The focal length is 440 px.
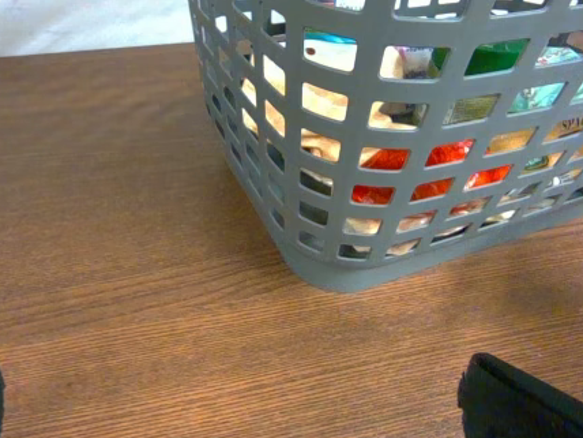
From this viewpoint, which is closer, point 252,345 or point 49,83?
point 252,345

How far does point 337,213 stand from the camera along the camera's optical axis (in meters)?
0.235

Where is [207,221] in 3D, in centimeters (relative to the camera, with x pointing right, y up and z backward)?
(-6.4, -0.2, -33.0)

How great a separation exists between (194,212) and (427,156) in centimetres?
19.0

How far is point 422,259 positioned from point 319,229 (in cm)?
8.7

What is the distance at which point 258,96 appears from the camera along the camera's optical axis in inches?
9.31

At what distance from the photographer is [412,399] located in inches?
9.71

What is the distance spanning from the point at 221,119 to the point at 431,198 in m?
0.171

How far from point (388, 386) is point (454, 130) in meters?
0.142

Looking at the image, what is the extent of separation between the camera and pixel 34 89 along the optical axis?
45.5 centimetres

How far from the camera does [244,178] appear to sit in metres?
0.330

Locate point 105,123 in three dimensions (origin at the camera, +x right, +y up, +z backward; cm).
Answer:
(-18.2, 9.3, -41.6)

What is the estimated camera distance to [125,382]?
0.233m

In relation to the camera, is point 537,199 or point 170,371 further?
point 537,199

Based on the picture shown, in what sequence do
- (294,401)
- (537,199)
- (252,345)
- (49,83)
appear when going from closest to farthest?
1. (294,401)
2. (252,345)
3. (537,199)
4. (49,83)

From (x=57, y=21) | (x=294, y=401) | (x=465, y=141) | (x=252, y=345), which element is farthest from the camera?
(x=57, y=21)

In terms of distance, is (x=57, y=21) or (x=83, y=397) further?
(x=57, y=21)

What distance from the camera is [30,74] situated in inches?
18.80

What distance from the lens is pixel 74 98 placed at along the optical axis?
444 millimetres

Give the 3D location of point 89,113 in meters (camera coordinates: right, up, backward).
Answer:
(-0.203, 0.105, -0.426)

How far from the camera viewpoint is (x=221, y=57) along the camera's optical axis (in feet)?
0.890

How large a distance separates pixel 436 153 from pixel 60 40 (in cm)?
50.3

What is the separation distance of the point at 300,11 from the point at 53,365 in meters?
0.222
